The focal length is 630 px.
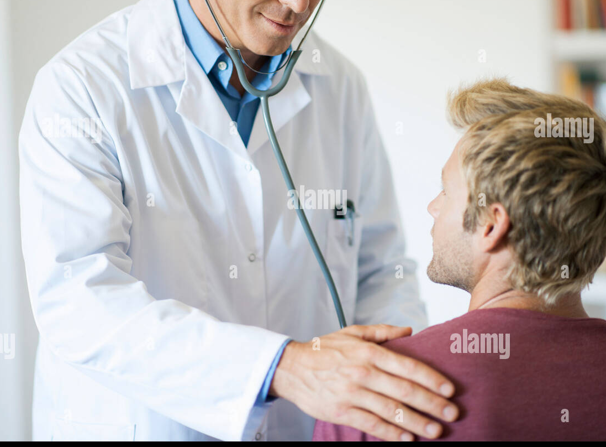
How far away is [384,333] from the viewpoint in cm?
84

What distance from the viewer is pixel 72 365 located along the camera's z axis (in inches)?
35.9

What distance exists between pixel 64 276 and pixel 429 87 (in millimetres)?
1519

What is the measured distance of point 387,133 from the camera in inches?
84.1

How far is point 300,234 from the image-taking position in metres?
1.18

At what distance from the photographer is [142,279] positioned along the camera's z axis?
105 cm

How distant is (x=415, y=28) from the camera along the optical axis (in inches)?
82.0

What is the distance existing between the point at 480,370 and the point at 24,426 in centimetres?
145

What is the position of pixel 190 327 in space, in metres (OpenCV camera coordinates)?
(-0.15, 0.14, 0.86)

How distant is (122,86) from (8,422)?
1.14m

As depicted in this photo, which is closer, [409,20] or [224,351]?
[224,351]

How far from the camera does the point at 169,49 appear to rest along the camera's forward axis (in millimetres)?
1109

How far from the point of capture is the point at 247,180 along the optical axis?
3.69 feet

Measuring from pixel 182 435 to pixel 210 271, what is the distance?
0.89 feet

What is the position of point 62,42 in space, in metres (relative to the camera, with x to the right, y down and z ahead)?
(-0.63, -0.47, 1.66)

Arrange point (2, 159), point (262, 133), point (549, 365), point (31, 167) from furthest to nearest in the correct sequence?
point (2, 159) > point (262, 133) > point (31, 167) > point (549, 365)

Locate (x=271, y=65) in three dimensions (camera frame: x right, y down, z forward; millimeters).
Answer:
(-61, -308, 1227)

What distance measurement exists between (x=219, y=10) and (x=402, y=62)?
1.13 metres

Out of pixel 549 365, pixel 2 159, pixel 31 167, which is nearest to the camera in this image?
pixel 549 365

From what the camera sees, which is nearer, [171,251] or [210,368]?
[210,368]

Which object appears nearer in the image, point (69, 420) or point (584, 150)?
point (584, 150)

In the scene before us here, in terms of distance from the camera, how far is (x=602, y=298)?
1970 mm

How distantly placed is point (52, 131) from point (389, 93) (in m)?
1.37
